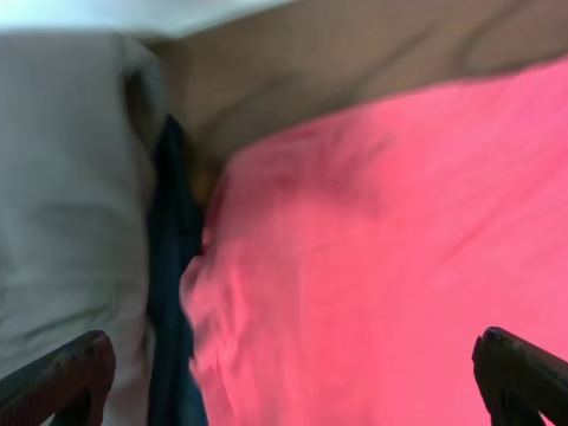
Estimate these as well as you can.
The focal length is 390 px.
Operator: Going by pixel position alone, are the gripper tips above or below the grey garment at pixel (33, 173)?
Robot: below
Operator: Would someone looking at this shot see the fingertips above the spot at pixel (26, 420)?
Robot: yes
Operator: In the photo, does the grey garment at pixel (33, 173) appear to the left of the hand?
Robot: yes
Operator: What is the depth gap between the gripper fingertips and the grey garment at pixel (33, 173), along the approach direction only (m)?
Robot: 0.094
